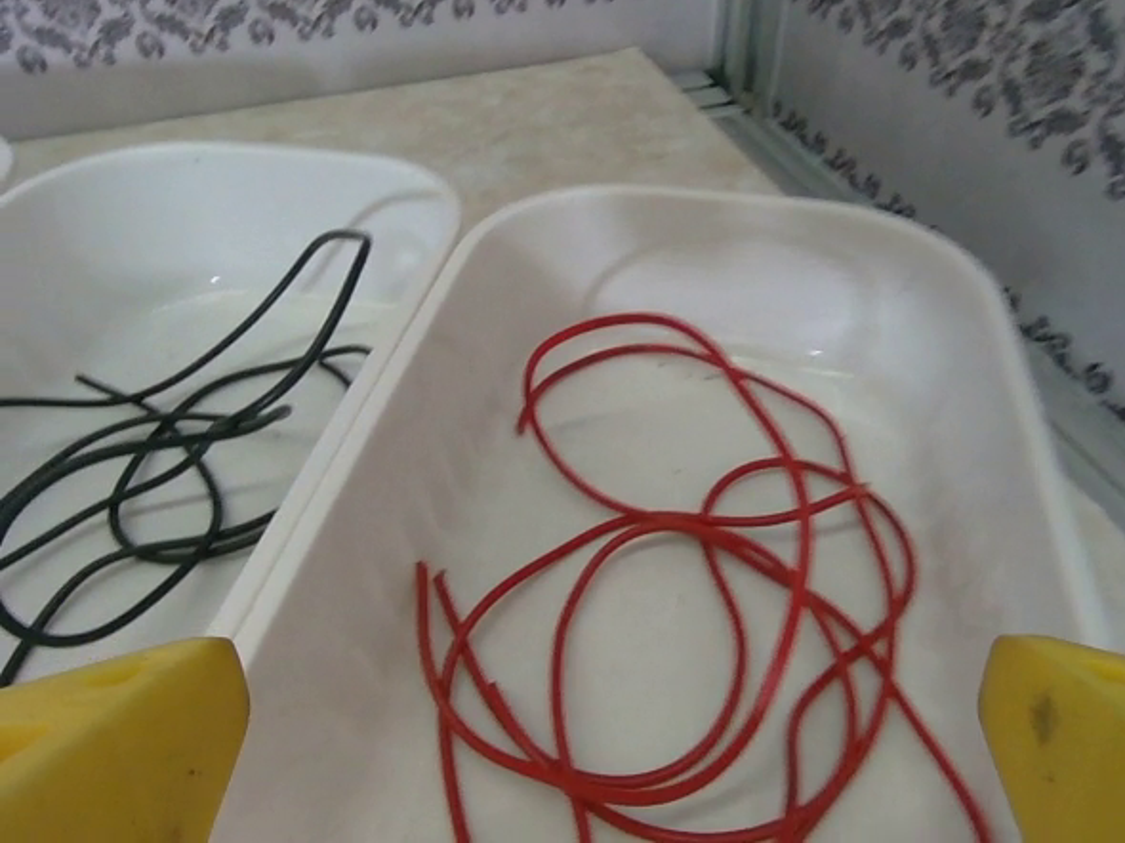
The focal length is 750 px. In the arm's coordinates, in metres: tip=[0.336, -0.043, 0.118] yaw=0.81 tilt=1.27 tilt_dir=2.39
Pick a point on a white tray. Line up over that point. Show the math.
White tray: pixel (849, 304)
Spot straight below the gripper: below the image
Offset right in the image ~ 0.081 m
Offset up in the image ~ 0.168 m
Image right, in the arm's axes = (cos(yaw), sin(yaw)) = (cos(0.81), sin(0.81)) = (0.689, 0.724)
Image up, in the arm's axes = (-sin(yaw), cos(yaw)) = (-0.724, 0.689)
Move = offset right * image right + offset up * image up = 0.081 * (0.689, 0.724) + 0.168 * (-0.724, 0.689) = (-0.066, 0.174) m
Target = tip + move = (0.336, -0.043) + (-0.066, 0.174) = (0.270, 0.131) m
Distance to move = sqrt((-0.066)**2 + 0.174**2) = 0.186 m
Lined up already (within 0.02 m)? 0.186 >= 0.02, so no
